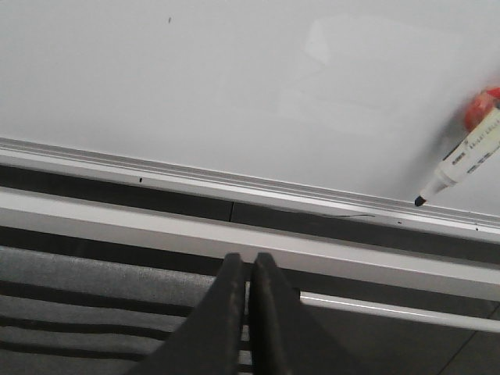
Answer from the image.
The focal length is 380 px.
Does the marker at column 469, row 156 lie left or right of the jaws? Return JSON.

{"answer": "right"}

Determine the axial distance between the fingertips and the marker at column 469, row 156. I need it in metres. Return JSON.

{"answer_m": 0.085}

